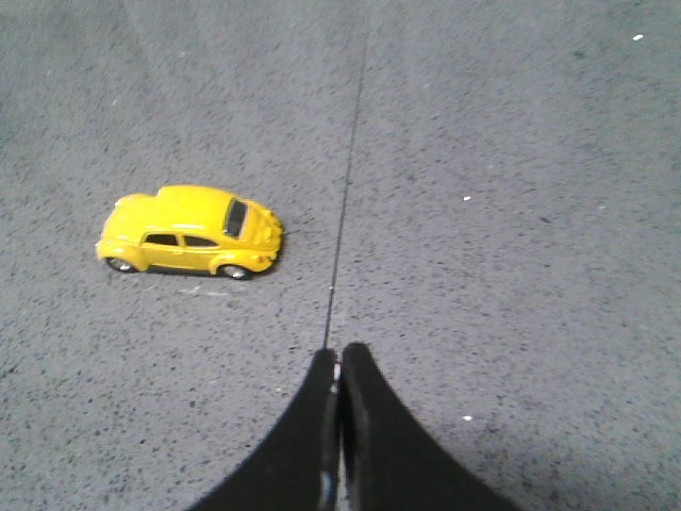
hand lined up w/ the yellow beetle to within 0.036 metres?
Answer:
no
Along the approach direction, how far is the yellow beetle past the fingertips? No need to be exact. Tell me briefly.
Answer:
Around 0.17 metres to go.
